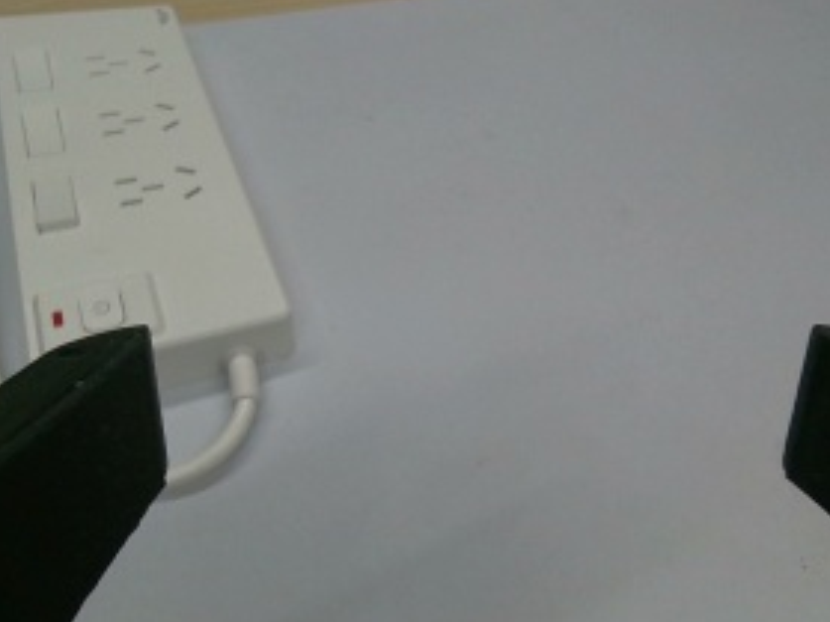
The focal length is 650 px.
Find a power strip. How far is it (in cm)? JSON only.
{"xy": [141, 242], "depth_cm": 23.8}
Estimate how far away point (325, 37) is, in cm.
37.6
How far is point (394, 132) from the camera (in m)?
0.333
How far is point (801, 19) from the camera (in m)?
0.484
